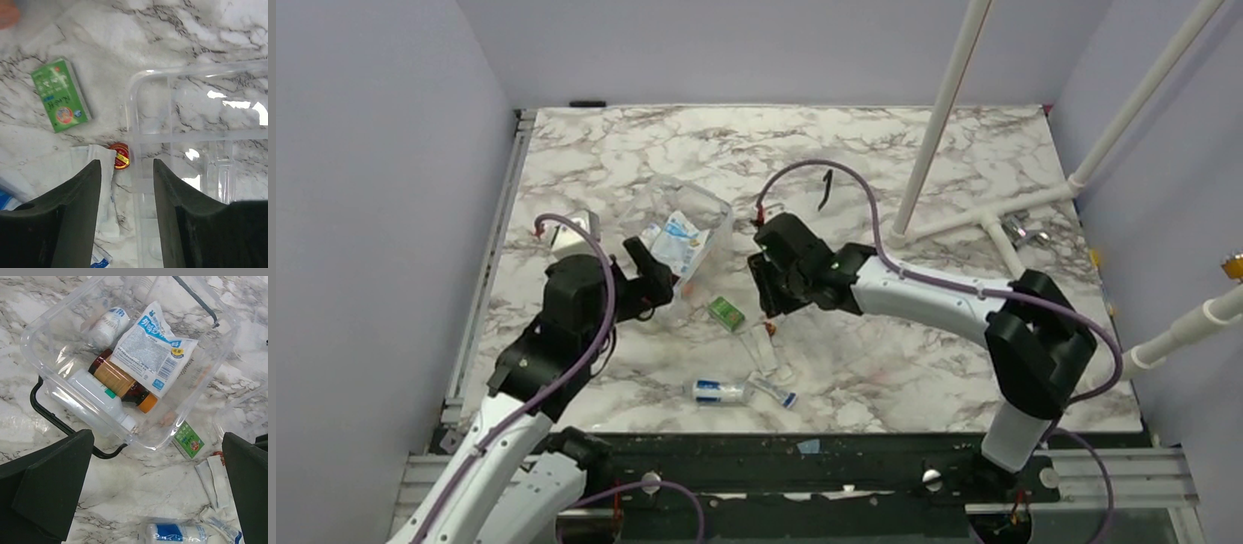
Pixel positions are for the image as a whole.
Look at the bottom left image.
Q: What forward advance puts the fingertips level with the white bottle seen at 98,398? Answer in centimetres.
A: 10.8 centimetres
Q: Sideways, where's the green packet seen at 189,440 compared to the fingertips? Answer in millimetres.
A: 44 millimetres right
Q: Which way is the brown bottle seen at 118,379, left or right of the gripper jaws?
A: left
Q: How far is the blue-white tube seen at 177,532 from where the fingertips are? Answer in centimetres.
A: 21.6 centimetres
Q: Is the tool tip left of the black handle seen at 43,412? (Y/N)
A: N
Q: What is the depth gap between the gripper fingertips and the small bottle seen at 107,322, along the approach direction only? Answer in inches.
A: 7.4 inches
